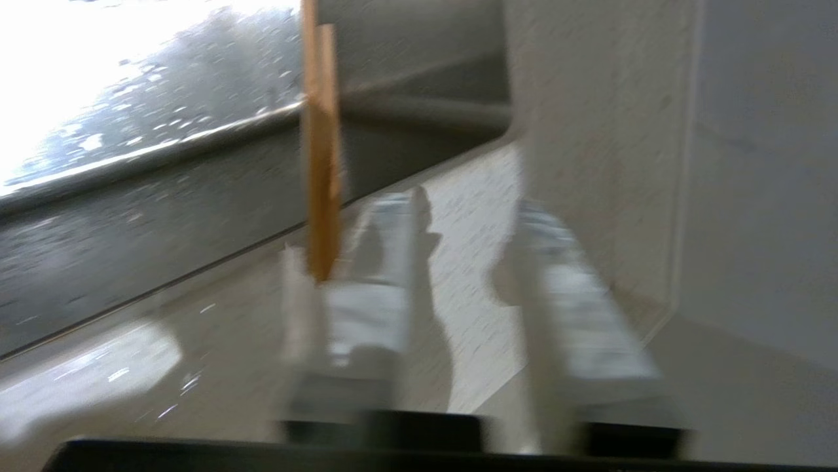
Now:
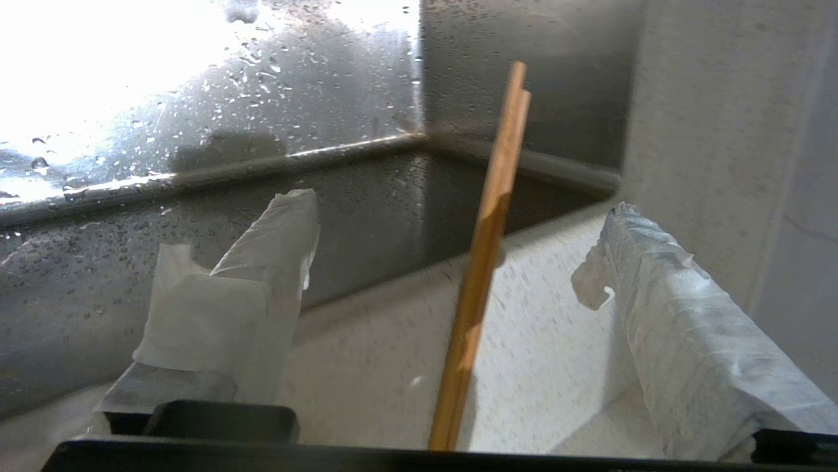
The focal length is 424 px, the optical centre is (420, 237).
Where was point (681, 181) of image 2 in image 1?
[582, 105]
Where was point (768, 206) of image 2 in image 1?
[678, 118]
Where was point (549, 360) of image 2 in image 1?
[459, 313]
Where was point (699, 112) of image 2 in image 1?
[588, 26]
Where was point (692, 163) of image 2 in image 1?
[592, 83]
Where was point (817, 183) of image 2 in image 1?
[720, 85]
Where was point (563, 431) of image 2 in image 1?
[495, 380]
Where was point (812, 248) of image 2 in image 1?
[725, 155]
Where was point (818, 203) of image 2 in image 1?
[724, 107]
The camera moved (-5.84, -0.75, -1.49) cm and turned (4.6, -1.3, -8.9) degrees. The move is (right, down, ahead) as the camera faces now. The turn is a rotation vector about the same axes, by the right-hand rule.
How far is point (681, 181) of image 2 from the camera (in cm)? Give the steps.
In image 1: (582, 105)
Lens distortion: small
Without the rotation = (582, 105) rotated by (-4.6, 1.3, 8.9) degrees = (606, 167)
Disparity in x = 606 - 681 = -75 px
Pixels from centre = 606 - 420 = 186 px
Depth = (focal length * move right - pixels from centre * move ahead) / disparity = (424 * (-5.84) - 186 * (-1.49)) / (-75) = (-2476.16 - (-277.14)) / (-75) = -2199.02 / (-75) = 29.3 cm
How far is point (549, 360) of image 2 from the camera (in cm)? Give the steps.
In image 1: (459, 313)
Lens distortion: small
Without the rotation = (459, 313) rotated by (-4.6, 1.3, 8.9) degrees = (454, 355)
Disparity in x = 454 - 549 = -95 px
Pixels from centre = 454 - 420 = 34 px
Depth = (focal length * move right - pixels from centre * move ahead) / disparity = (424 * (-5.84) - 34 * (-1.49)) / (-95) = (-2476.16 - (-50.66)) / (-95) = -2425.5 / (-95) = 25.5 cm
